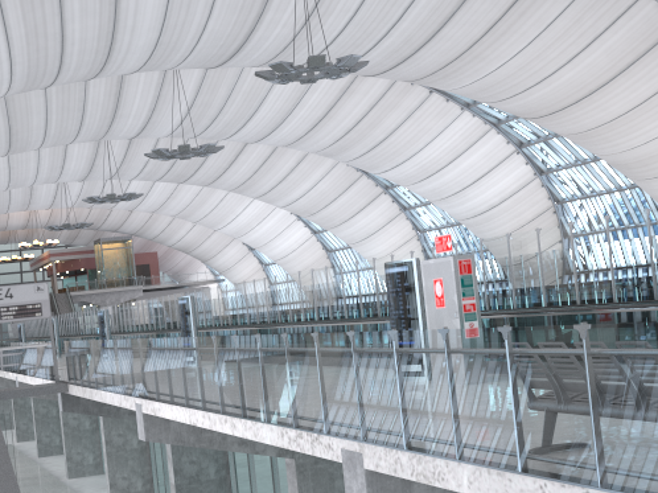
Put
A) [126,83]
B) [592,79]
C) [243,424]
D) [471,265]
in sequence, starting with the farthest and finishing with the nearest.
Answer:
[126,83]
[592,79]
[471,265]
[243,424]

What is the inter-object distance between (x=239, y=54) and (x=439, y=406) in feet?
134

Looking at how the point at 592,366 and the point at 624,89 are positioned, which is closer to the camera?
the point at 592,366

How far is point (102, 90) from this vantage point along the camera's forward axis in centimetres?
6010

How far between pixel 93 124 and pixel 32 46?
20698 millimetres

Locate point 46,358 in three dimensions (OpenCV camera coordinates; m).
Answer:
(-7.71, 3.07, 31.52)

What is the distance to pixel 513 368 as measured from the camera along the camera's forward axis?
8.42 metres

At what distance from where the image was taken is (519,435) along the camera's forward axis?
8.40 metres

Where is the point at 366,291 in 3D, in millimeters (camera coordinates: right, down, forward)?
(837, 1020, 26514)

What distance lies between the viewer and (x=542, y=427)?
811 centimetres

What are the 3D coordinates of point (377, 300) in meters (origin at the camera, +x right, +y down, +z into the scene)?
(1.05, 1.20, 25.92)

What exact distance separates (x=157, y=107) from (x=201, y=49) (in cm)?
1589

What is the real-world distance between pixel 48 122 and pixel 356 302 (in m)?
38.2

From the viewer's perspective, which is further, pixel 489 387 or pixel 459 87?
pixel 459 87

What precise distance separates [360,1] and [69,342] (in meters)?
23.3

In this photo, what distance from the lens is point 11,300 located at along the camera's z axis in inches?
1158

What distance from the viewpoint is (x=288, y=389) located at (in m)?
13.0

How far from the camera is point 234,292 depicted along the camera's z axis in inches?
1419

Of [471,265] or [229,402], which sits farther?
[471,265]

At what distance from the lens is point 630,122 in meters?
53.9

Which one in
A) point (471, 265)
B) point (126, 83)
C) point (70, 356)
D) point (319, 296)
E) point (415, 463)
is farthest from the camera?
point (126, 83)

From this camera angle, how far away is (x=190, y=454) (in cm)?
3083

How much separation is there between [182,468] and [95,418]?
2003 cm
